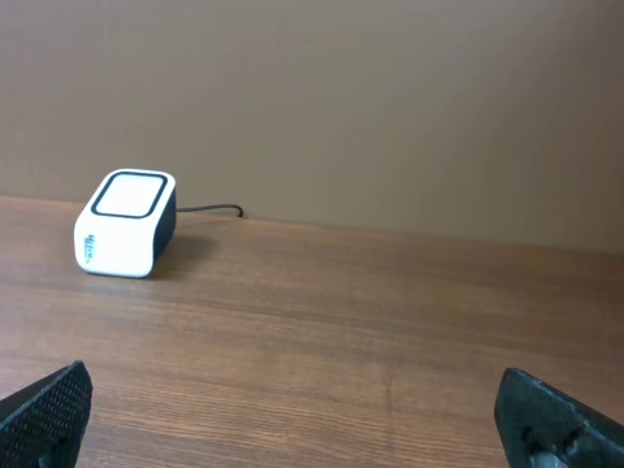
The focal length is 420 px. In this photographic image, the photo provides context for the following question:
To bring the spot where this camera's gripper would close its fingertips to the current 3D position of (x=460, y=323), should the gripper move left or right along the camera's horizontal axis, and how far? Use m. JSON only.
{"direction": "right", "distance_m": 0.159}

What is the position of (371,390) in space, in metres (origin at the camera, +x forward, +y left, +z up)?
(0.347, -0.048, -0.128)

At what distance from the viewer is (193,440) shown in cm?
28.8

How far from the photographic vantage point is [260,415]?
313 mm

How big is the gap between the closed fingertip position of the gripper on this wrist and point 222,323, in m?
0.33

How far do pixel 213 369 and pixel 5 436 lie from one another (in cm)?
29.7

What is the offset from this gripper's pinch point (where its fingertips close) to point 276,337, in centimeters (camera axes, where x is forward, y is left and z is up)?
(30.2, 3.0, -6.3)

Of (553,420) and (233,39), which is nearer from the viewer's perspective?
(553,420)

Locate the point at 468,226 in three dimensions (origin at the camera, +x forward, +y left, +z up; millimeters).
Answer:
(637, -232, 11)

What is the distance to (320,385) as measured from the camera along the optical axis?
0.35m

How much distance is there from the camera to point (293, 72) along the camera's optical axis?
55.0cm

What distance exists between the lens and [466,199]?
619 millimetres

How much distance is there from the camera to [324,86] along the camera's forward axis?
55.7cm

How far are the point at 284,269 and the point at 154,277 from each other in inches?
5.95

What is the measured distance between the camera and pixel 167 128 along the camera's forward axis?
0.59 m

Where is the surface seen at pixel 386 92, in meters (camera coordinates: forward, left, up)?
(0.558, -0.098, 0.185)

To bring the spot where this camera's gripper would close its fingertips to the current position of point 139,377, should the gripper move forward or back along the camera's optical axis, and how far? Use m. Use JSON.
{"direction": "forward", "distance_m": 0.239}

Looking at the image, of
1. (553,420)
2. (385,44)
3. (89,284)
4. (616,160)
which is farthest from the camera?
(616,160)

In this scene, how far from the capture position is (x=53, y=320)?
0.39 m

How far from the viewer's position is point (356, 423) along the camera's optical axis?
31.7 centimetres

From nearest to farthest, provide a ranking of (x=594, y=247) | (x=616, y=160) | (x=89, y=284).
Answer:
(x=89, y=284), (x=616, y=160), (x=594, y=247)

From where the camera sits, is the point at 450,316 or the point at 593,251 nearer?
the point at 450,316

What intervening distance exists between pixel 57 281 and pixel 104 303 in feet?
0.24

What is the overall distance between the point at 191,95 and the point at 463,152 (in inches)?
15.01

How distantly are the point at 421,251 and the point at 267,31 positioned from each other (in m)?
0.35

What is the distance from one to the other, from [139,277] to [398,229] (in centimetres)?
37.4

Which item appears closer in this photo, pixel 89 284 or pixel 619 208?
pixel 89 284
